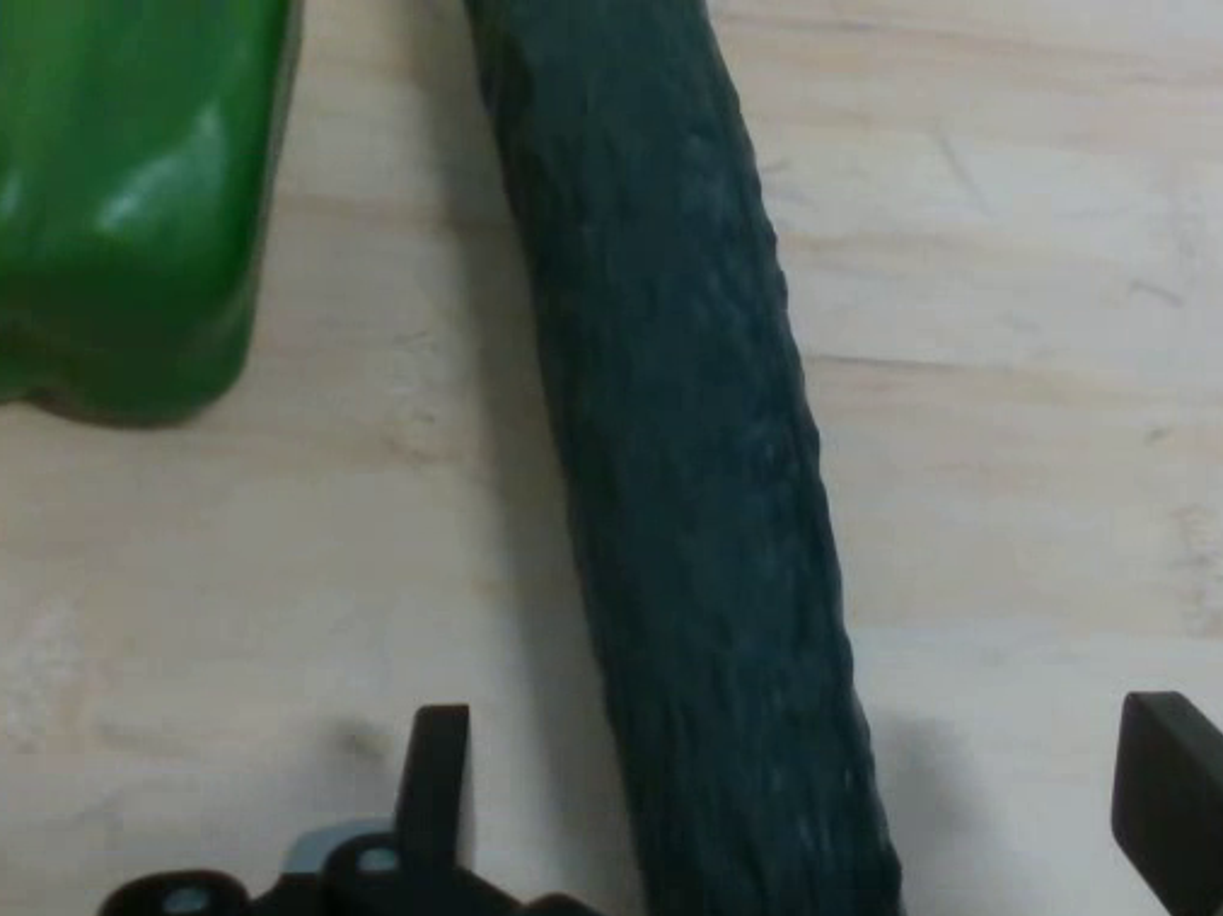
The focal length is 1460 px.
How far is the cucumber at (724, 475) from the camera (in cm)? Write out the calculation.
True span ~ 3.3 cm
Opposite edges: (568, 506), (817, 457)
Apparent span = sqrt((817 - 568)**2 + (506 - 457)**2) = 254 px
Distance from the camera = focal length * true span / apparent span = 1460 * 3.3 / 254 = 19.0 cm
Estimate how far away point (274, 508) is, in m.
0.204
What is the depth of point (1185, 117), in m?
0.260
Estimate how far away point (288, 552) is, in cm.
20.2
